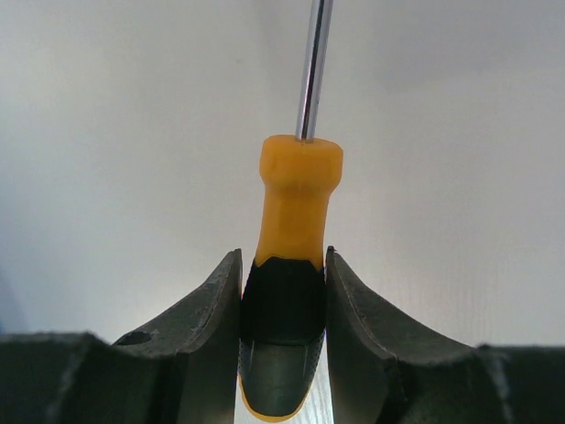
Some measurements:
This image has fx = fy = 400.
depth of point column 503, row 17
Use a full sentence. The range from the camera to point column 503, row 17 is 7.4 in.
Camera distance of point column 33, row 87? Use a full sentence. Point column 33, row 87 has a depth from the camera of 8.7 in.
How far would I have to move to get from point column 342, row 110 to point column 503, row 17 in a straight line? Use a full sentence. Going straight from point column 342, row 110 to point column 503, row 17 covers 3.4 in.
Give me the range from the camera to point column 111, row 127. Use a full sentence. Looking through the camera, point column 111, row 127 is about 8.8 in away.
Is point column 342, row 110 nearer than 4 in to the camera or not? No
